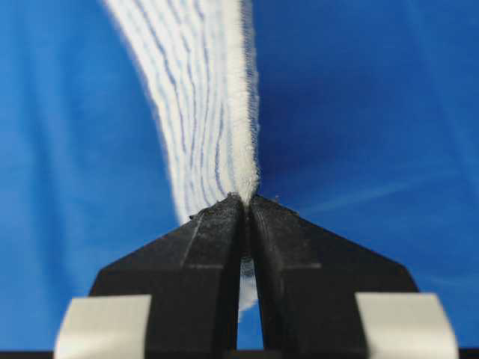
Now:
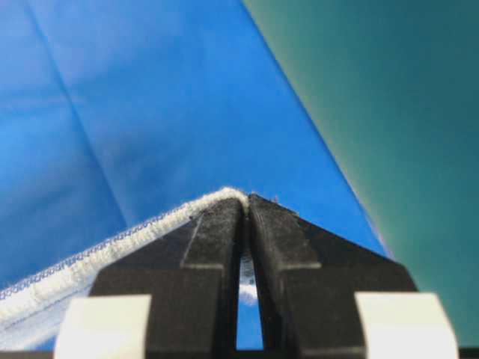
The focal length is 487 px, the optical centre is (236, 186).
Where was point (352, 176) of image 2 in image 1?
out of view
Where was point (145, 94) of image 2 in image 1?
out of view
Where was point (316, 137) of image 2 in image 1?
out of view
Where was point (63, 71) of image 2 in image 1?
out of view
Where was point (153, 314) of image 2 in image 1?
on the gripper
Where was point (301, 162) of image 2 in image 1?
out of view
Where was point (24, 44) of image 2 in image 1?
out of view
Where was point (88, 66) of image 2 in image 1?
out of view
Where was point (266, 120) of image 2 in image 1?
out of view
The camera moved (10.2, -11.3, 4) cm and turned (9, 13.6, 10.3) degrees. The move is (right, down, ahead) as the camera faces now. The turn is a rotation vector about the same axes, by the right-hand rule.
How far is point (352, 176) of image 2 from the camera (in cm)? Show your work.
Match in image 1: out of view, so can't triangulate
Depth by eye ≈ 38.2 cm
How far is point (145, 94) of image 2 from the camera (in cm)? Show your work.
Match in image 1: out of view, so can't triangulate
Depth by eye ≈ 39.7 cm
